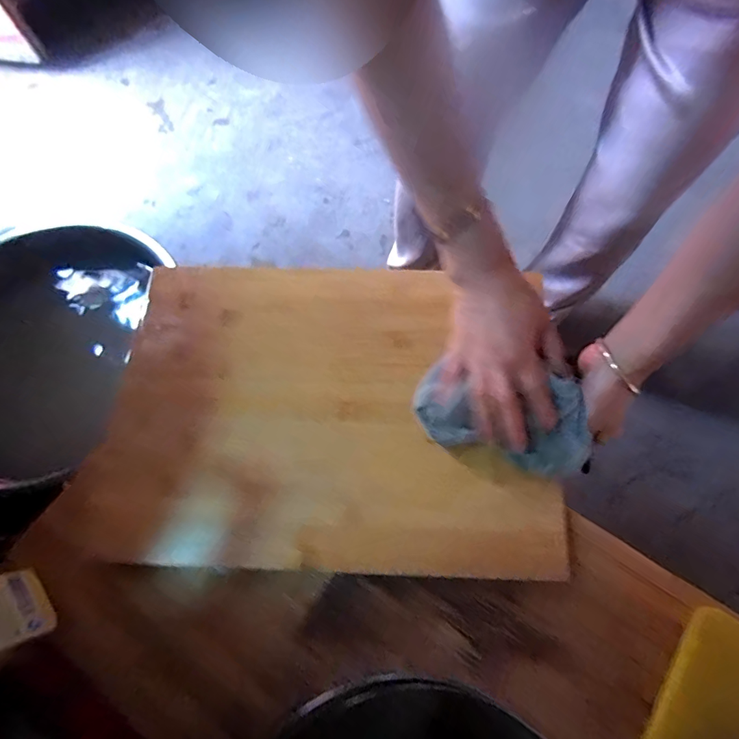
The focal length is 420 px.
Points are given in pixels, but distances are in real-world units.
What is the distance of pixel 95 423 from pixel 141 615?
55.1 cm

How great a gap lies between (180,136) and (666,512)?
1.749 meters

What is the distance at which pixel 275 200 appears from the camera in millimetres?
1319

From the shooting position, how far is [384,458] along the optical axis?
405 millimetres

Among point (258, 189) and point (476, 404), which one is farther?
point (258, 189)

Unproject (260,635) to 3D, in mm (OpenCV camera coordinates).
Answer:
(-102, 254, 394)

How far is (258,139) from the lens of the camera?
1428mm

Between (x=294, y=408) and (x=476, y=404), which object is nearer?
(x=476, y=404)

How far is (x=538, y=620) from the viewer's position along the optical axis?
366mm

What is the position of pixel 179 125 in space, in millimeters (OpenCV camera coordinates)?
(-617, -797, 1475)

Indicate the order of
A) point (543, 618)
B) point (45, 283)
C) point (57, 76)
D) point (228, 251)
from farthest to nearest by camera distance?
point (57, 76) → point (228, 251) → point (45, 283) → point (543, 618)

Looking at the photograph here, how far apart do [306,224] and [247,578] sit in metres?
1.054

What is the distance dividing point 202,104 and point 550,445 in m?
1.669

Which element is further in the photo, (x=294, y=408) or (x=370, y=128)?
(x=370, y=128)

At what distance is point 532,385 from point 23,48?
7.206 ft

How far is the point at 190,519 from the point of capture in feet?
1.345

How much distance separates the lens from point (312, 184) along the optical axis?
1.317 meters

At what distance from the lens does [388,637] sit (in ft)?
1.229

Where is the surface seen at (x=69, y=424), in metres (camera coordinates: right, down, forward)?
(-0.558, 0.106, 0.820)

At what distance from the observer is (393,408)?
422mm

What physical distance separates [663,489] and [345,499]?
88.9 centimetres

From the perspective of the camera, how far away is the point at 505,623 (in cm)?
37.0

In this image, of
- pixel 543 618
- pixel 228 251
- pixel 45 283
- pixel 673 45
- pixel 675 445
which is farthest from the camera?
pixel 228 251
